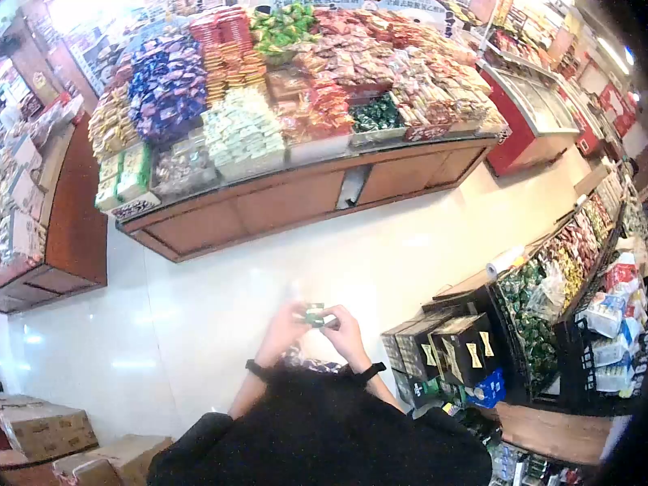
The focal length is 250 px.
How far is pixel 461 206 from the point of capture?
2.114m

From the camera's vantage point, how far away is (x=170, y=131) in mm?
865

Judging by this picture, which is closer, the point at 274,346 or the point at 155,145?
the point at 274,346

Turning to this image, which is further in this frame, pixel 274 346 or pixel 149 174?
pixel 149 174

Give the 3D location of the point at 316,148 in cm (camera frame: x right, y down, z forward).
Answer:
(-2.7, -41.0, 103.0)

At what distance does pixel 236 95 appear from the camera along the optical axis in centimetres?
79.9

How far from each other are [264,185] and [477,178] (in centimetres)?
205.4

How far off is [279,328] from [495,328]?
922 millimetres

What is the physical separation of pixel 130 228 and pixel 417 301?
230.7 centimetres

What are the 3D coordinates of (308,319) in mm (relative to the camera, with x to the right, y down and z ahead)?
(-33, 173, 546)

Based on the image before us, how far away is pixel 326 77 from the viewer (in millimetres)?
921

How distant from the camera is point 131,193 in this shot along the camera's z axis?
80.6 cm

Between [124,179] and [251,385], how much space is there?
972 mm

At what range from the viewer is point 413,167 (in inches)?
58.81

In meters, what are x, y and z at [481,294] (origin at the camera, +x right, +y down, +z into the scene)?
(0.715, 0.232, 0.940)

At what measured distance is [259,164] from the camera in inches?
39.04

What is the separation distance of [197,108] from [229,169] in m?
0.316

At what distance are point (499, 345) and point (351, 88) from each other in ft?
4.293

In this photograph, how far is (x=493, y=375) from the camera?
31.40 inches

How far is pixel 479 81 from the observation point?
1068 mm
